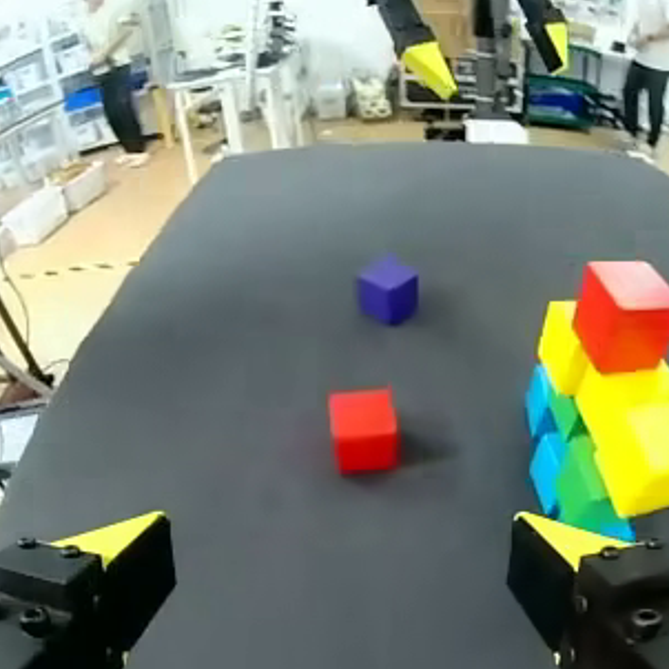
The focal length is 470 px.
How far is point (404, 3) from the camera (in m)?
0.238
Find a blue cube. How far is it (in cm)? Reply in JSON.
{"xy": [548, 459], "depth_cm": 20.6}
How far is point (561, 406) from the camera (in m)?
0.203
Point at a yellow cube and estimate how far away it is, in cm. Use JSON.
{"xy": [661, 455], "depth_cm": 12.6}
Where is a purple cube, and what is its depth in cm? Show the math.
Location: (384, 284)
Edge pixels: (360, 272), (415, 309)
Size in the image = √((415 - 360)² + (309 - 272)²) = 66 px
Real size ≈ 4.6 cm
Distance = focal length × real size / size in the image = 470 × 4.6 / 66 = 32.8 cm
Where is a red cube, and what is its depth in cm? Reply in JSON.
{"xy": [632, 311], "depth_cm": 13.5}
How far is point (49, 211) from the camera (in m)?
2.411
